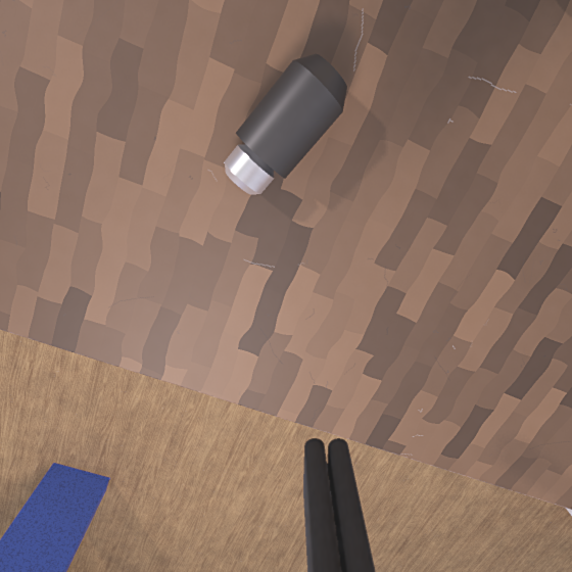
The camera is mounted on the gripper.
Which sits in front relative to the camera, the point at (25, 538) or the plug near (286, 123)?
the plug near (286, 123)
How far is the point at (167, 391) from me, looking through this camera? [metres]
approximately 1.268 metres
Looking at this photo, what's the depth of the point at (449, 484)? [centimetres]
approximately 143.8 centimetres
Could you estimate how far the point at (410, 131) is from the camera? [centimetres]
approximately 16.2 centimetres
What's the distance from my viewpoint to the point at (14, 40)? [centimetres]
approximately 14.8 centimetres
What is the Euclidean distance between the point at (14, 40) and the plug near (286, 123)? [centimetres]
approximately 11.1 centimetres
